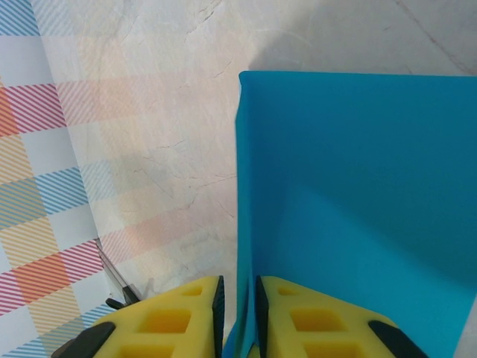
1. Q: in the end effector's frame, how should the end effector translate to align with the teal paper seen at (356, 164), in centimetres? Use signs: + is right and up.
(3.9, 3.4)
2. How far away does the teal paper sit from the point where this was shot, in centimetres?
9.8
